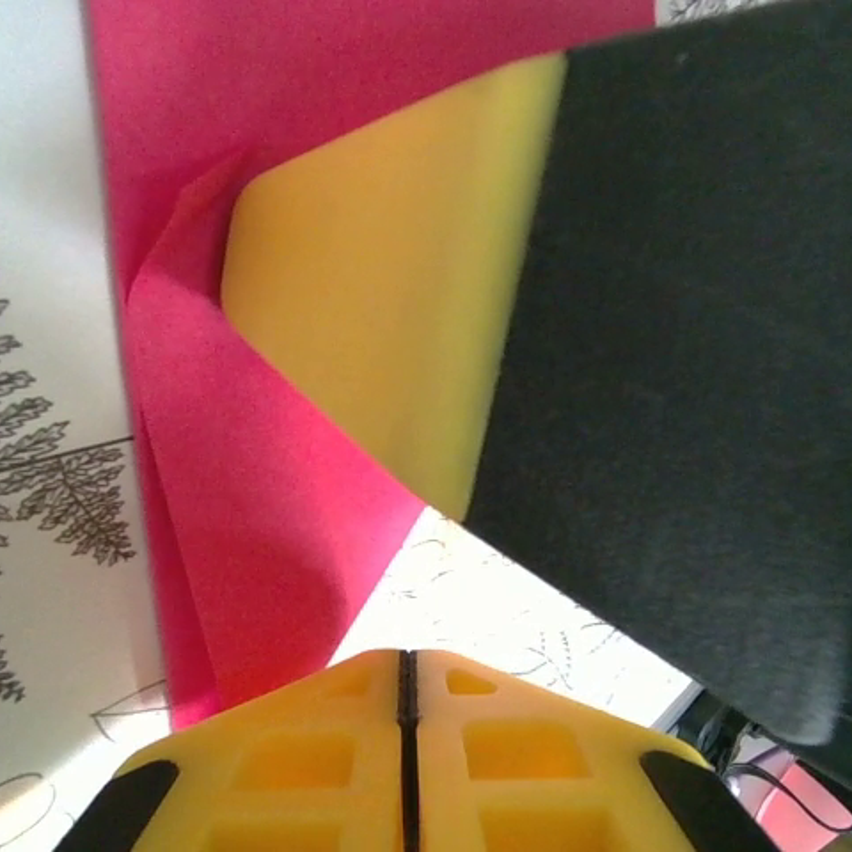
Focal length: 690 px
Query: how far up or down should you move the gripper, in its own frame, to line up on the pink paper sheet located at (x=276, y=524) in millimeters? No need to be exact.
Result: Seen from the wrist camera, the pink paper sheet sits off the gripper axis vertically, at 17 millimetres up.
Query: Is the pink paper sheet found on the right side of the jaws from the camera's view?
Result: nope
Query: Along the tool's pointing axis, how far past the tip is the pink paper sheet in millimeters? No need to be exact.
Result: The axial distance from the jaws to the pink paper sheet is 12 millimetres.
